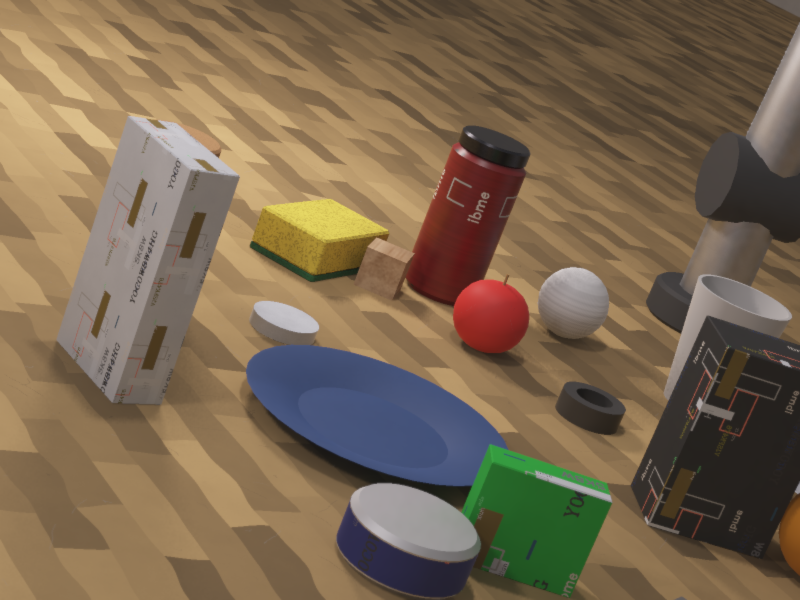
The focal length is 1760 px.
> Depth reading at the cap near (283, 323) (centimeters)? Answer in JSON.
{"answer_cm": 137}
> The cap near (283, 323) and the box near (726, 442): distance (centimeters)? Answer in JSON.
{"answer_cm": 35}
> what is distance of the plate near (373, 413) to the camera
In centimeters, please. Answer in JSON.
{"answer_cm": 129}
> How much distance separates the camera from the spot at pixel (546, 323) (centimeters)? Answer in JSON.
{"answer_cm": 161}
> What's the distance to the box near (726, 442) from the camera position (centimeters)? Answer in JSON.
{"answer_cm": 127}
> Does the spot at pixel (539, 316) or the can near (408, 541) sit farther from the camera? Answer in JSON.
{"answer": "spot at pixel (539, 316)"}
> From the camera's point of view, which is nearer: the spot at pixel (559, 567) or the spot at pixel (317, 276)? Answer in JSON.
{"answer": "spot at pixel (559, 567)"}
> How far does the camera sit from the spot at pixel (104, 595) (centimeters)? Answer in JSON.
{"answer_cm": 94}
